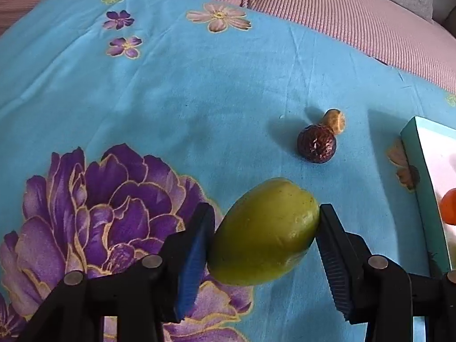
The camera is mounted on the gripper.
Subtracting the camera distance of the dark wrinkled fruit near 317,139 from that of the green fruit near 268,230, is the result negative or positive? negative
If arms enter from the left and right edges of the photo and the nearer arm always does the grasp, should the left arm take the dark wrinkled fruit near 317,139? no
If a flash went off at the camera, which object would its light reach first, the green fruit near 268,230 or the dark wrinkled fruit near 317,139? the green fruit
